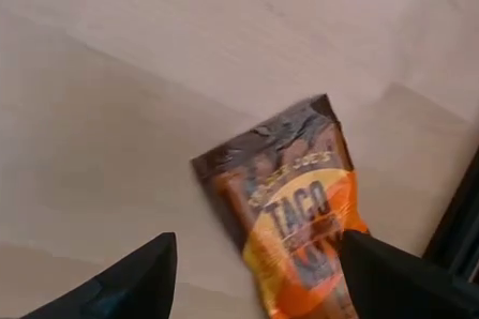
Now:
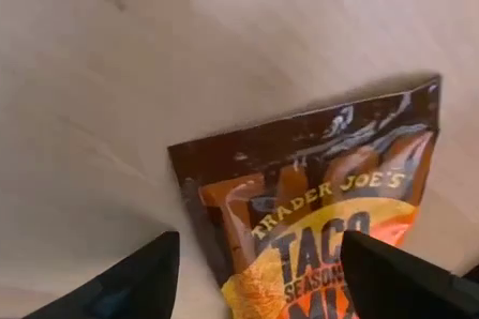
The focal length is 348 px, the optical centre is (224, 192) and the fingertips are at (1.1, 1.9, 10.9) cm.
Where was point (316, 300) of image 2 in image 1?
[309, 251]
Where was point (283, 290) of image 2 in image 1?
[282, 244]
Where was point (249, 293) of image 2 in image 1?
[258, 248]
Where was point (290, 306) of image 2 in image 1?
[292, 257]
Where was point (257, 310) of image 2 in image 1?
[268, 265]
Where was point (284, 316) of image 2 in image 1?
[288, 266]
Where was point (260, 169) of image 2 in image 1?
[242, 163]
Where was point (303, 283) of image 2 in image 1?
[295, 238]
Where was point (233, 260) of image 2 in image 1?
[243, 225]
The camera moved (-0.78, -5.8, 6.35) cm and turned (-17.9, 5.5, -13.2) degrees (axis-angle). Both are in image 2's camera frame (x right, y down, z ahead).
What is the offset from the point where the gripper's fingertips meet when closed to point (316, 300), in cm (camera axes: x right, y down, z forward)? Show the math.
Same point in image 1: (309, 251)
Lens distortion: small
Without the rotation = (309, 251) rotated by (17.9, -5.5, 13.2) degrees = (271, 156)
Shift in y = 156 - 300 = -144 px
Pixels from centre = 156 - 192 = -36 px
Depth = (focal length * move down - pixels from centre * move ahead) / shift = (348 * (-5.8) - (-36) * 6.35) / (-144) = (-2018.4 - (-228.6)) / (-144) = -1789.8 / (-144) = 12.4 cm
Right of the camera = (x - centre x) * depth / focal length = (316 - 224) * 12.4 / 348 = 3.3 cm
Down from the camera = (y - centre y) * depth / focal length = (300 - 192) * 12.4 / 348 = 3.8 cm
From the fingertips = (right, down, depth) - fingertips = (3.3, 3.8, 12.4) - (1.1, 1.9, 10.9) = (2.2, 1.9, 1.5) cm
Between the fingers? no
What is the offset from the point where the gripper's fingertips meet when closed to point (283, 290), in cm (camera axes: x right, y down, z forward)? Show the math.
Same point in image 1: (282, 244)
Lens distortion: small
Without the rotation = (282, 244) rotated by (17.9, -5.5, 13.2) degrees = (247, 143)
Shift in y = 143 - 290 = -147 px
Pixels from centre = 143 - 192 = -49 px
Depth = (focal length * move down - pixels from centre * move ahead) / shift = (348 * (-5.8) - (-49) * 6.35) / (-147) = (-2018.4 - (-311.15)) / (-147) = -1707.25 / (-147) = 11.6 cm
Right of the camera = (x - centre x) * depth / focal length = (283 - 224) * 11.6 / 348 = 2.0 cm
Down from the camera = (y - centre y) * depth / focal length = (290 - 192) * 11.6 / 348 = 3.3 cm
From the fingertips = (right, down, depth) - fingertips = (2.0, 3.3, 11.6) - (1.1, 1.9, 10.9) = (0.9, 1.4, 0.7) cm
Between the fingers? maybe
